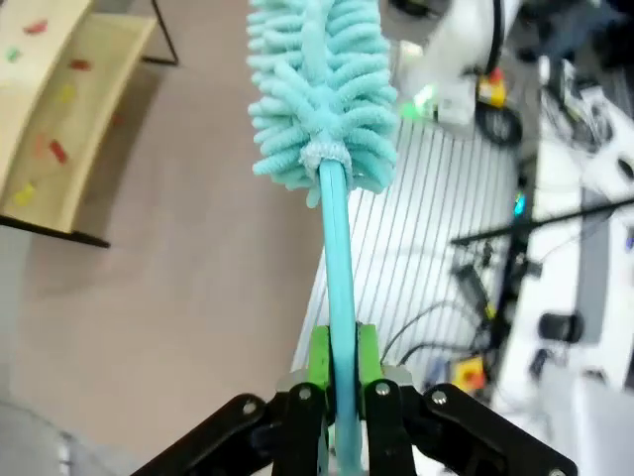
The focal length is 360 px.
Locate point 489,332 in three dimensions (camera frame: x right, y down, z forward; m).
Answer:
(0.432, 0.226, 0.834)

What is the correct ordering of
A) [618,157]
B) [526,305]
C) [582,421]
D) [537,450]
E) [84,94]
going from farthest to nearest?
[618,157]
[526,305]
[582,421]
[84,94]
[537,450]

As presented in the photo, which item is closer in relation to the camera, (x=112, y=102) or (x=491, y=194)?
(x=112, y=102)

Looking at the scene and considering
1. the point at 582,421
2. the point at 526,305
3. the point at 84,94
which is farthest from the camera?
the point at 526,305

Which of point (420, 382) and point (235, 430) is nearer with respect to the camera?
point (235, 430)

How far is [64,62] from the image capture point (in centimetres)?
46.1

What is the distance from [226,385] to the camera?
616mm

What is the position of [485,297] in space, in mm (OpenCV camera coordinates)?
(409, 131, 823)

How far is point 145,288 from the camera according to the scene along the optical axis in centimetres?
60.9

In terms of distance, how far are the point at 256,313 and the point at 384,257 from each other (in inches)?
13.52

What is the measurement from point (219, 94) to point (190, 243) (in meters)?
0.303

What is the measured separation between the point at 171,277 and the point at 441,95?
74.5 cm

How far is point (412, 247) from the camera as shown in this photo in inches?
33.24

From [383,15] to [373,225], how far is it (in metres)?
1.565

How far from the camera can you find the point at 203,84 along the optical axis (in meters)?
0.659

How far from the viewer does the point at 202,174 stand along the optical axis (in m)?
0.645

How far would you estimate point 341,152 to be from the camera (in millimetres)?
127

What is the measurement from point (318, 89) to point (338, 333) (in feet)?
0.298

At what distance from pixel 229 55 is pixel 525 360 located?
0.977 m

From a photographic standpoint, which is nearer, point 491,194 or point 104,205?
point 104,205

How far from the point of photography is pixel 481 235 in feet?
2.050

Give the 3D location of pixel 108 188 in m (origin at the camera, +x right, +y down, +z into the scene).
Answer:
(-0.415, -0.108, 0.613)

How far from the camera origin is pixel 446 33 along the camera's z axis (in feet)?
2.068
